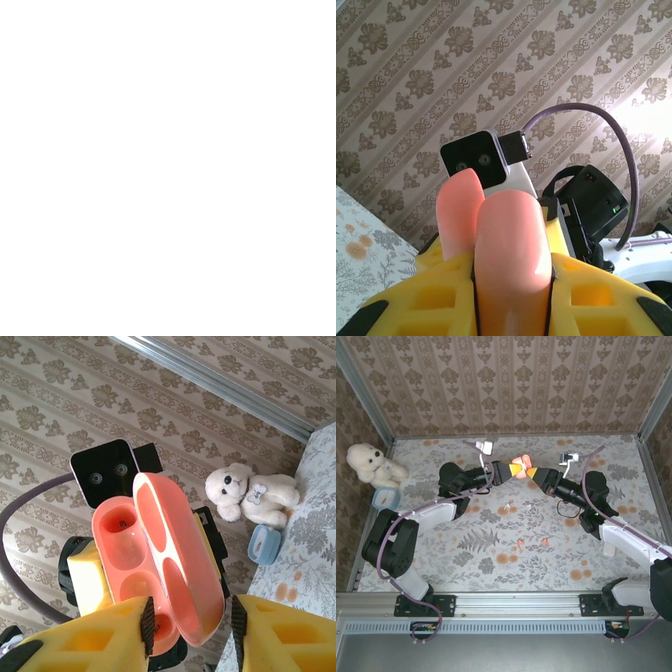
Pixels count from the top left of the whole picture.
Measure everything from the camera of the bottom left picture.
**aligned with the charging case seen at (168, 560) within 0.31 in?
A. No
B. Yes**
A.

